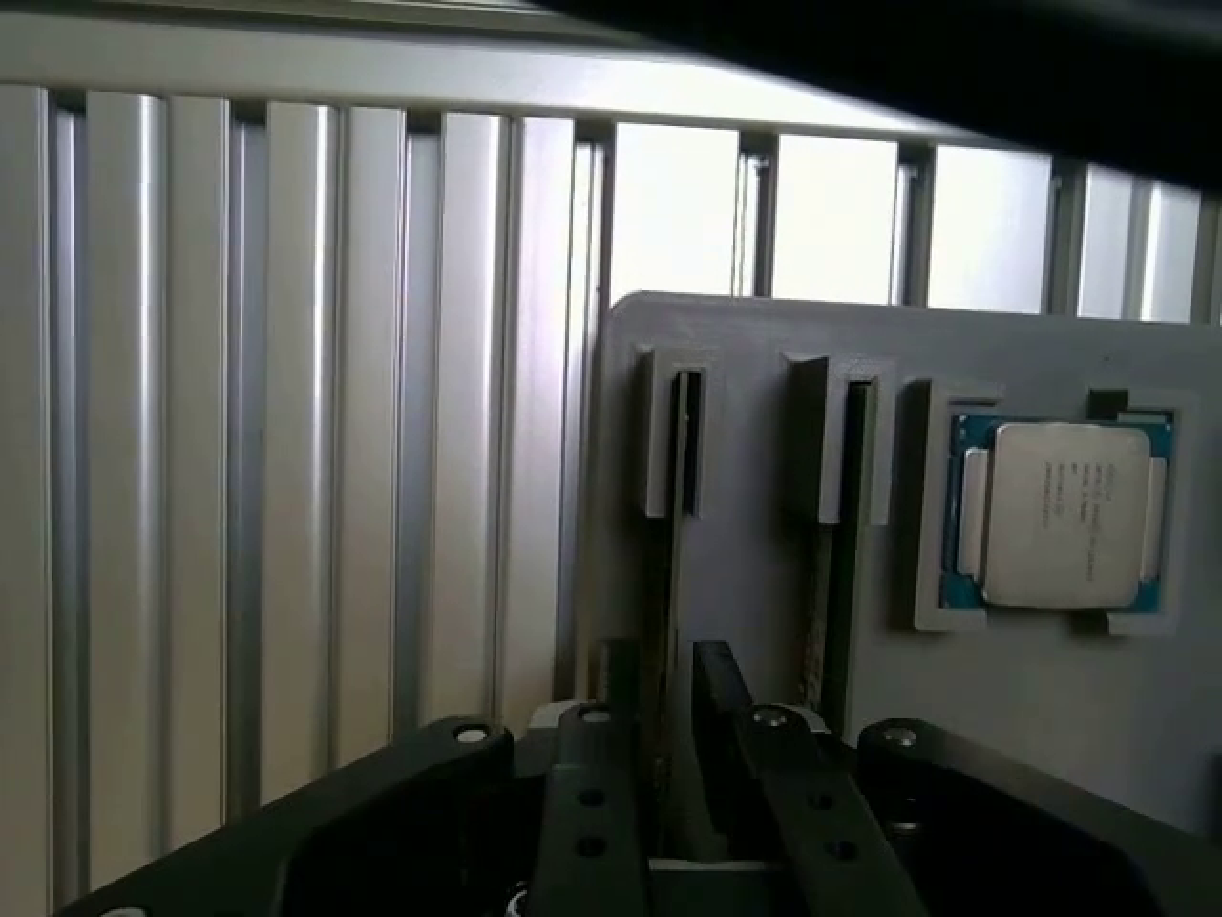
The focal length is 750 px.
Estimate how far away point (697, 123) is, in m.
0.183
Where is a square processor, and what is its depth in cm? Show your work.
Position in the image: (1054, 514)
Edges: (949, 510), (1161, 518)
Apparent size = sqrt((1161 - 949)^2 + (518 - 510)^2) = 212 px
Actual size ≈ 5.1 cm
Distance from the camera = focal length * actual size / apparent size = 750 * 5.1 / 212 = 18.0 cm
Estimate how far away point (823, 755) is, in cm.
10.1
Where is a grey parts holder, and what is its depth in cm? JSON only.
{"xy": [804, 562], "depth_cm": 18.1}
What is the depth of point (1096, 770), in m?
0.189
